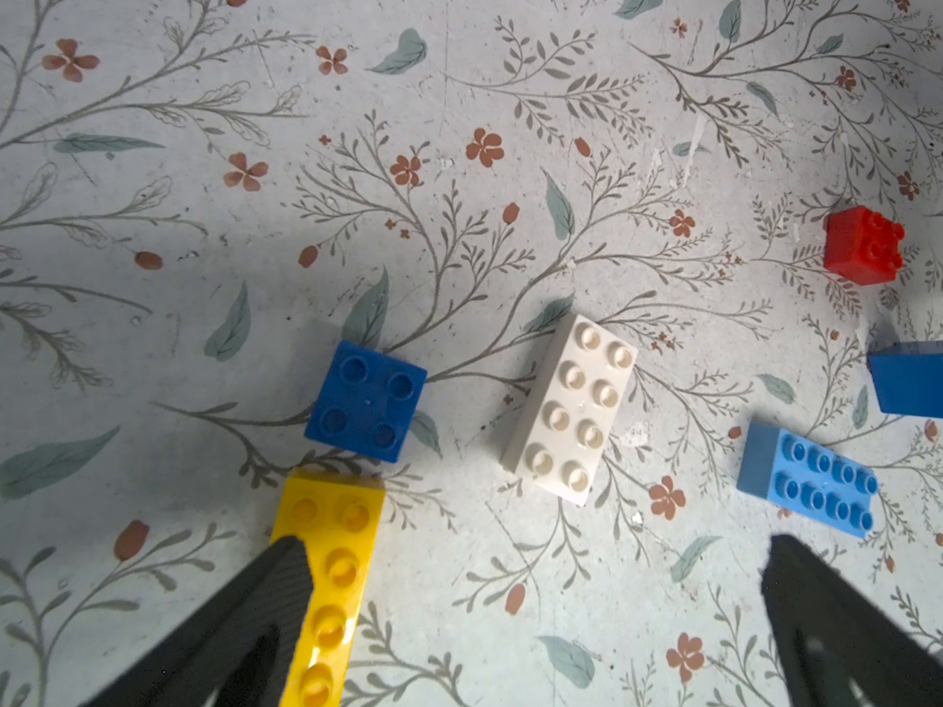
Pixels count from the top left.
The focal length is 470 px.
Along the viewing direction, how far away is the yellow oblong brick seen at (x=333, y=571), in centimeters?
From the viewpoint of this photo, the yellow oblong brick seen at (x=333, y=571) is 14.9 centimeters away.
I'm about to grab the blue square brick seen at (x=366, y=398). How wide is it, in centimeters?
The breadth of the blue square brick seen at (x=366, y=398) is about 3.2 centimeters.
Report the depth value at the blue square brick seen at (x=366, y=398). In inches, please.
From the viewpoint of this photo, the blue square brick seen at (x=366, y=398) is 6.4 inches away.
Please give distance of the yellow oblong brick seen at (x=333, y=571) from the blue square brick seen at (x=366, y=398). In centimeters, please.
A straight line from the yellow oblong brick seen at (x=333, y=571) to the blue square brick seen at (x=366, y=398) would be 5.0 centimeters long.
